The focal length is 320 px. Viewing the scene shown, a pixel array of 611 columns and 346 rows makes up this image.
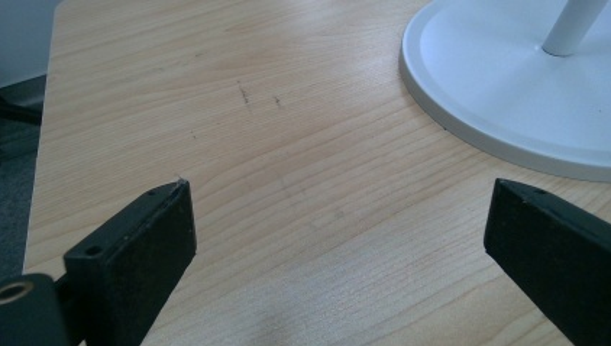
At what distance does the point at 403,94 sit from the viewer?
0.221m

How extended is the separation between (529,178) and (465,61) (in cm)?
9.5

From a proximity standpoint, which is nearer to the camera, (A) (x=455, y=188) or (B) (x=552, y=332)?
(B) (x=552, y=332)

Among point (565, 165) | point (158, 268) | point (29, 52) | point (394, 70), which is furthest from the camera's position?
point (29, 52)

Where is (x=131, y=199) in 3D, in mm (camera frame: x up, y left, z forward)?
(-16, 106, 190)

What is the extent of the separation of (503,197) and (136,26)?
1.163 ft

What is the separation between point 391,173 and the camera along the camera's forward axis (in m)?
0.183

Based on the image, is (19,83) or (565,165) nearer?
(565,165)

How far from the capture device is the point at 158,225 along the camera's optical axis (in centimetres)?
7.4

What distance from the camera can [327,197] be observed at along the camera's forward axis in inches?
6.98

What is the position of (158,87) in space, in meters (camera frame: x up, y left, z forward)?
(0.069, 0.118, 0.252)

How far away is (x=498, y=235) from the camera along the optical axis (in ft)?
0.286

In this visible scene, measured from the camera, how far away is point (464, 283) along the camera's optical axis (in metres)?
0.144

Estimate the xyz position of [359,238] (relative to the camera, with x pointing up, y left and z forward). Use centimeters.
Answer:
(-3.3, -2.8, 16.1)

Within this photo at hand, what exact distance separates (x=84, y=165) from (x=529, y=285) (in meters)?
0.245

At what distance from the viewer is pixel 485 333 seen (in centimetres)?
13.1

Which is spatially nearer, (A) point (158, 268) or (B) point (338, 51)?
(A) point (158, 268)

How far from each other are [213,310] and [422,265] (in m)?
0.101

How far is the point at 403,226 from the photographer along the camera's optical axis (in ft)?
0.535

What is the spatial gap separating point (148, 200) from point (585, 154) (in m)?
0.208

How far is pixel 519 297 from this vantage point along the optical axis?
138 millimetres

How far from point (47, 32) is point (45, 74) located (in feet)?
0.549

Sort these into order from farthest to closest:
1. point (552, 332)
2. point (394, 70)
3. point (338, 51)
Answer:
point (338, 51) > point (394, 70) > point (552, 332)
